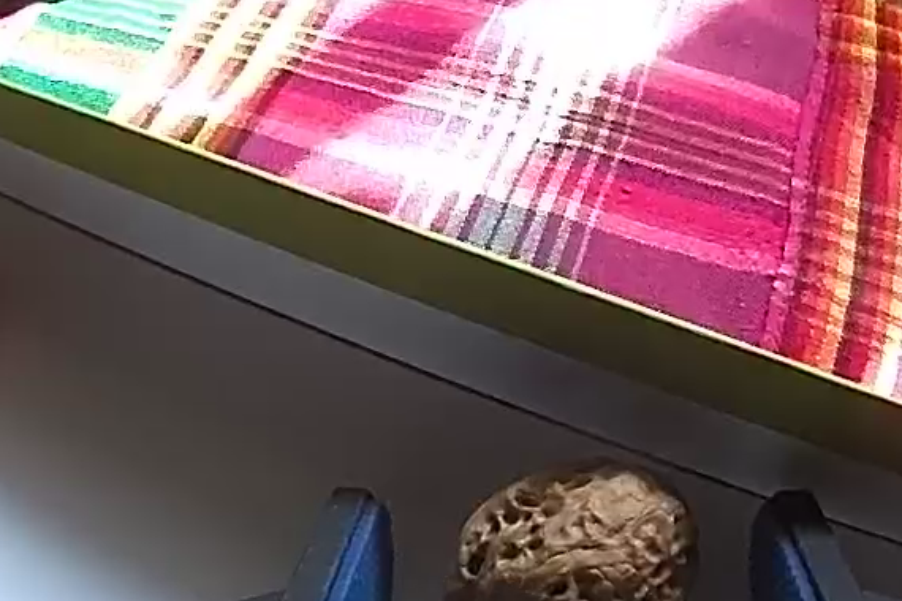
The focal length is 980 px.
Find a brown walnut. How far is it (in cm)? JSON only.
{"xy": [572, 579], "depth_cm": 10.0}
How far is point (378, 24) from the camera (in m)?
0.18
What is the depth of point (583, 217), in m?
0.16
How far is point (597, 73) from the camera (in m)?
0.18
